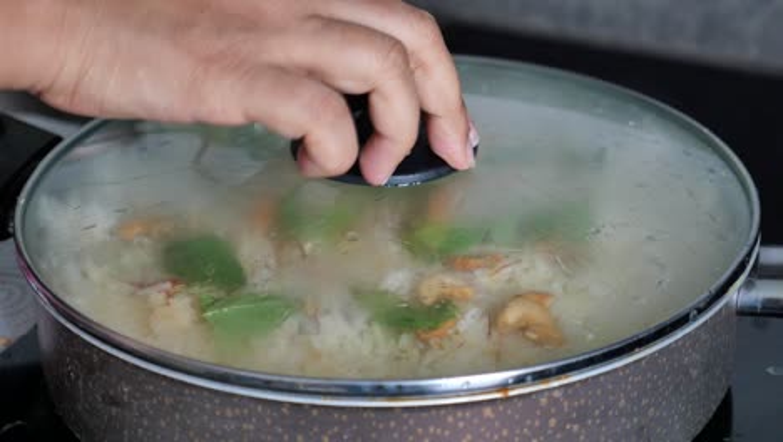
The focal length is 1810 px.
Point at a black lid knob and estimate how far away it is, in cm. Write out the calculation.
Position in the image: (407, 168)
Endpoints: (295, 141), (450, 173)
Apparent span = √((450 − 295)² + (173 − 141)²) = 158 px
Physical span ≈ 6.2 cm
Depth = focal length × physical span ÷ apparent span = 1810 × 6.2 ÷ 158 = 71.0 cm
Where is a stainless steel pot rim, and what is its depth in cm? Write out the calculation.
Position in the image: (417, 384)
Endpoints: (51, 313), (743, 278)
Apparent span = √((743 − 51)² + (313 − 278)²) = 693 px
Physical span ≈ 23.4 cm
Depth = focal length × physical span ÷ apparent span = 1810 × 23.4 ÷ 693 = 61.1 cm
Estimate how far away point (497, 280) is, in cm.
67.2
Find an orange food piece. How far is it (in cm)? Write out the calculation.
Position in the image: (531, 318)
Endpoints: (506, 305), (564, 337)
Apparent span = √((564 − 506)² + (337 − 305)²) = 66 px
Physical span ≈ 2.4 cm
Depth = focal length × physical span ÷ apparent span = 1810 × 2.4 ÷ 66 = 65.8 cm
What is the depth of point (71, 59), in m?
0.65
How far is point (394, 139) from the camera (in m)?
0.68
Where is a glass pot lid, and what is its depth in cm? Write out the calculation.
Position in the image: (409, 253)
Endpoints: (27, 258), (755, 218)
Apparent span = √((755 − 27)² + (258 − 218)²) = 729 px
Physical span ≈ 28.0 cm
Depth = focal length × physical span ÷ apparent span = 1810 × 28.0 ÷ 729 = 69.5 cm
